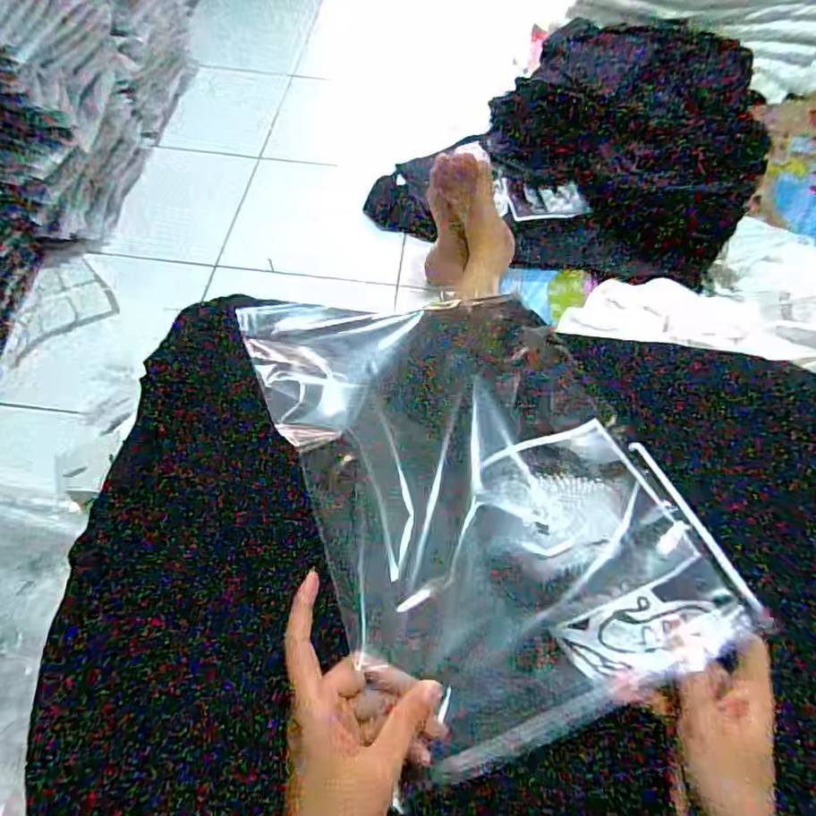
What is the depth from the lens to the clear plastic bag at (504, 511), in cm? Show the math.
Opposite edges: (267, 304), (528, 752)
Real span across the line of sight ≈ 38.4 cm
Apparent span = √((528 − 267)² + (752 − 304)²) = 518 px
Focal length ≈ 570 px
Distance = focal length × real span ÷ apparent span = 570 × 38.4 ÷ 518 = 42.3 cm
